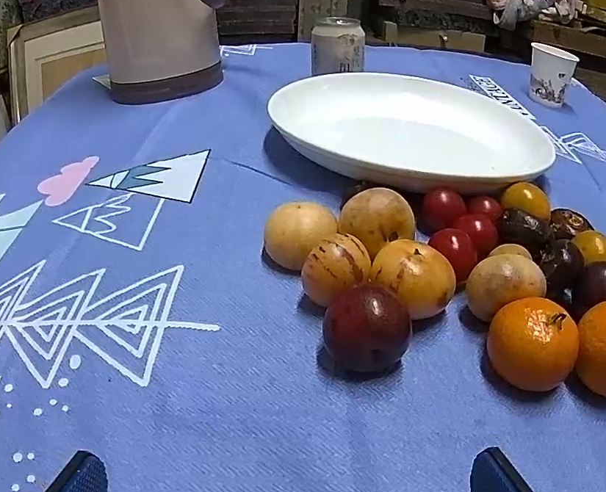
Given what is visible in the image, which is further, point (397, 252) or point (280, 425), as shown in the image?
point (397, 252)

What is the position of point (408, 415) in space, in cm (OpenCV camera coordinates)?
(4.7, 7.3, 18.4)

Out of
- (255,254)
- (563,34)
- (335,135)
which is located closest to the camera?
(255,254)

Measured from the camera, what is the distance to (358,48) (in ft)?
1.666

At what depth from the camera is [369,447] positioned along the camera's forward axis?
0.171 meters

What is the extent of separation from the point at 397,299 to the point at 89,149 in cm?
36.8

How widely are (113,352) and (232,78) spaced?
0.481 m

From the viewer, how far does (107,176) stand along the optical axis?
37.1 cm

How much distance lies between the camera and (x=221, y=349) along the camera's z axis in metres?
0.215

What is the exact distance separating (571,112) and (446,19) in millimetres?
978

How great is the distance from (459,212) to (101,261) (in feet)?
0.768

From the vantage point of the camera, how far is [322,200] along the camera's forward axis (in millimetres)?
325

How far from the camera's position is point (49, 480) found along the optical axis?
0.499 feet

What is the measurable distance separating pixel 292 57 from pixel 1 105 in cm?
133.0

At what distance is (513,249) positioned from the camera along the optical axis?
0.246 metres

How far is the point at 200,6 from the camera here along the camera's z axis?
50.0cm

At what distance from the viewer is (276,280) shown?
257 mm

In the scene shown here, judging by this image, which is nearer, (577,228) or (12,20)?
(577,228)

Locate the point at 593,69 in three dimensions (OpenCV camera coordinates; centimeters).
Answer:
(102.3, -68.2, 129.3)

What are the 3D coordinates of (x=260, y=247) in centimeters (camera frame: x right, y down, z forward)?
(-2.7, 0.1, 28.3)

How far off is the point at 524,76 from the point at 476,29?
0.842 m

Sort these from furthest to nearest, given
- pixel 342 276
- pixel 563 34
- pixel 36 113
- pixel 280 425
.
pixel 563 34
pixel 36 113
pixel 342 276
pixel 280 425

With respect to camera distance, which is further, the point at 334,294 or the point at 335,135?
the point at 335,135
